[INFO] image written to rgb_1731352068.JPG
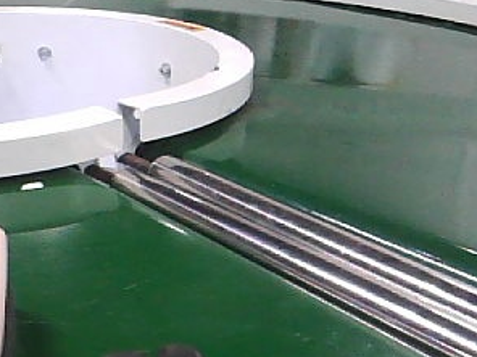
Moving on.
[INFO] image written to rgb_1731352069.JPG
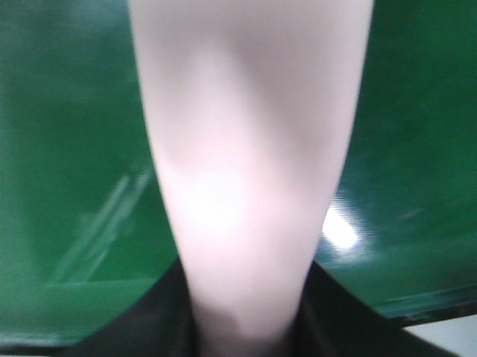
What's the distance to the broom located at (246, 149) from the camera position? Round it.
0.07m
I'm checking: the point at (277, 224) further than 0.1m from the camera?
No
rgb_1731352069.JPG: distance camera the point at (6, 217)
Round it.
0.17m
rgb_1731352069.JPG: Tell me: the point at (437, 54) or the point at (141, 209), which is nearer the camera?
The point at (437, 54)
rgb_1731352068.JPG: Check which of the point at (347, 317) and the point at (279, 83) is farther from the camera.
The point at (279, 83)
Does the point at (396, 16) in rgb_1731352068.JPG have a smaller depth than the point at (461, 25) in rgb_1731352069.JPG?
No
